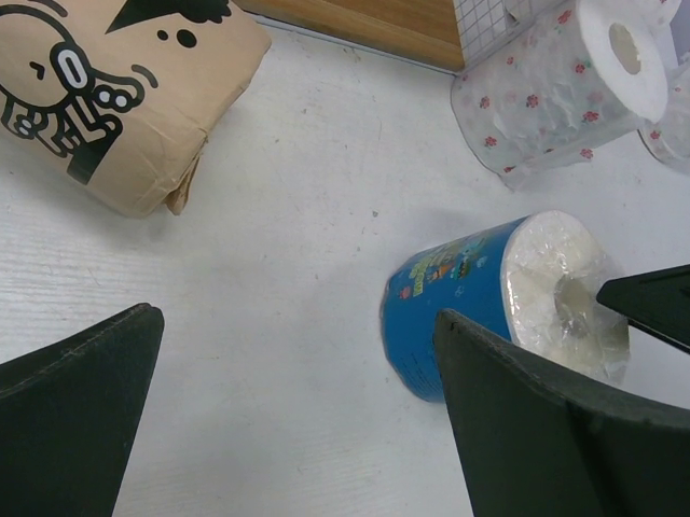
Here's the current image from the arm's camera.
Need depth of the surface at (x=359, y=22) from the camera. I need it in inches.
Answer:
I'd say 13.8 in.
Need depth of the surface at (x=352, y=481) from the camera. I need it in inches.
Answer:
I'd say 11.1 in.
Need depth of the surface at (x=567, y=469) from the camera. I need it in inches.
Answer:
I'd say 2.9 in.
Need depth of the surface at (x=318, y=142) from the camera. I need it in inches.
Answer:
I'd say 12.7 in.
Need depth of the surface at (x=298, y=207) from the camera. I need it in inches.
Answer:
I'd say 11.9 in.
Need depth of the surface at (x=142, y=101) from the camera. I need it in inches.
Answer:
I'd say 6.5 in.
